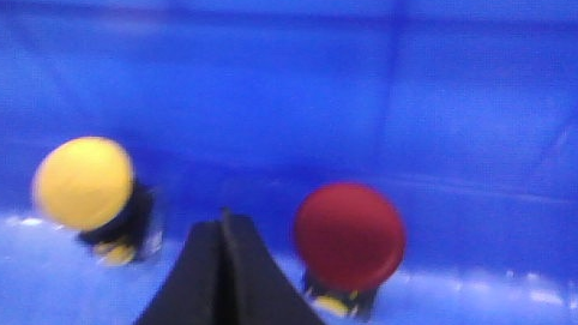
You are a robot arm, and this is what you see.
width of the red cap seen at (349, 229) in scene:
3.8 centimetres.
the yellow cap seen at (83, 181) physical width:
3.9 centimetres.
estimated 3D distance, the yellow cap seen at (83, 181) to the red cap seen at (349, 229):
10.3 centimetres.
